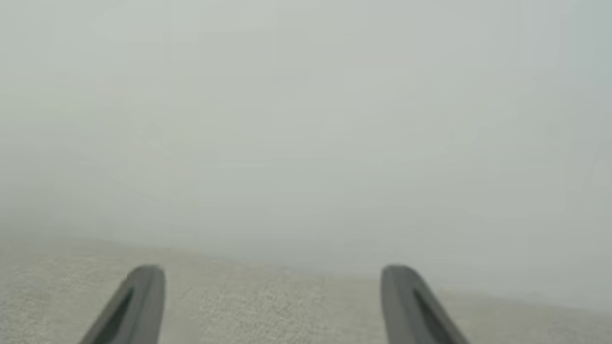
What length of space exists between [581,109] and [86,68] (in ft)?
1.561

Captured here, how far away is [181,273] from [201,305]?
0.051 meters

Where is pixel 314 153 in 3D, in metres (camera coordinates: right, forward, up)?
(0.008, 0.547, 0.018)

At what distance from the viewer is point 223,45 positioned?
53.8 centimetres

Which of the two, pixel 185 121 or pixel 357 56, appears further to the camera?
pixel 185 121

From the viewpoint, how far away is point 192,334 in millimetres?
322

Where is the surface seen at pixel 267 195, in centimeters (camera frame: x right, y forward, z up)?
(-4.1, 57.7, -2.4)

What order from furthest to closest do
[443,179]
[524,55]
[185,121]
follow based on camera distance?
[185,121] > [443,179] > [524,55]

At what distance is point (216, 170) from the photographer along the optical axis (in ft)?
1.916

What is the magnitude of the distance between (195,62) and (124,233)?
0.232 m

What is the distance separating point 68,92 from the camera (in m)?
0.606

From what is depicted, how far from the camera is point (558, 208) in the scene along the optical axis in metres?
0.500

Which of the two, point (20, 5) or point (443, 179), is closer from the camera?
point (443, 179)

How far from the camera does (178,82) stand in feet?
1.849

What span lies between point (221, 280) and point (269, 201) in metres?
0.192

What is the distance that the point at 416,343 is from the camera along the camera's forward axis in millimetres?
83

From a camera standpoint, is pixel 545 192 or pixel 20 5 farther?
pixel 20 5

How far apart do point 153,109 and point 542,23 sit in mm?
369

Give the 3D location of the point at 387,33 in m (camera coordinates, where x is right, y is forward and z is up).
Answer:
(0.069, 0.493, 0.117)

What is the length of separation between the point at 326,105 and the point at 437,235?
0.165m

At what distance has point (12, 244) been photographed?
46.2cm

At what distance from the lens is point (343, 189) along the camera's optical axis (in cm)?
55.1

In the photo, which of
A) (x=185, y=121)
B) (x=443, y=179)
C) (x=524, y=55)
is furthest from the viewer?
(x=185, y=121)
